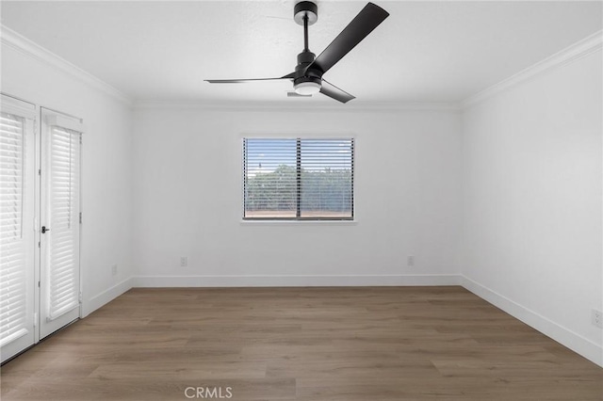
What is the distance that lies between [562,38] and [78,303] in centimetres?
490

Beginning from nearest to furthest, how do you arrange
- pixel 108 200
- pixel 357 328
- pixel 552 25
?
pixel 552 25 → pixel 357 328 → pixel 108 200

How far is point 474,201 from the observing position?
3826 millimetres

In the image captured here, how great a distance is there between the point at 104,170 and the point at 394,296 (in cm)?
377

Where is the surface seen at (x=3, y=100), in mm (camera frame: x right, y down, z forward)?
(-2189, -737, 2176)

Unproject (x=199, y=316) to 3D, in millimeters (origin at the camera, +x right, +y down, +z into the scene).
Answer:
(-1072, 1220, 3107)

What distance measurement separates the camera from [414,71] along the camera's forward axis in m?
2.93

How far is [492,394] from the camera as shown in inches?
75.5

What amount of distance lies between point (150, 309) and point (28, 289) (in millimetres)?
1141

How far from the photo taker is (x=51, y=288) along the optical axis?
2.63 meters

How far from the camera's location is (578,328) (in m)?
2.44

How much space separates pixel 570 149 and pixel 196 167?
4.00 meters

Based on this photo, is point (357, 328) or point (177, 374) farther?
point (357, 328)

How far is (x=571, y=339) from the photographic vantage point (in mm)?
2482

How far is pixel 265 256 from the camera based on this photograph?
4082mm

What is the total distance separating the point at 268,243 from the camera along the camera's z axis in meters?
4.09

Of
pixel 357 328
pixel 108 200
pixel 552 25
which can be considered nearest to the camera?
pixel 552 25

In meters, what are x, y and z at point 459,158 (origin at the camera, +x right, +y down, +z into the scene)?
(2.18, -0.58, 4.09)

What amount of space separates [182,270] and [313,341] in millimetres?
2264

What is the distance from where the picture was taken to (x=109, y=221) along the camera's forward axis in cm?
353

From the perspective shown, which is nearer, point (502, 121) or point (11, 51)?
point (11, 51)

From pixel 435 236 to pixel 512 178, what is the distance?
1249mm

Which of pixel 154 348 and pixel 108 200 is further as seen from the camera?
pixel 108 200
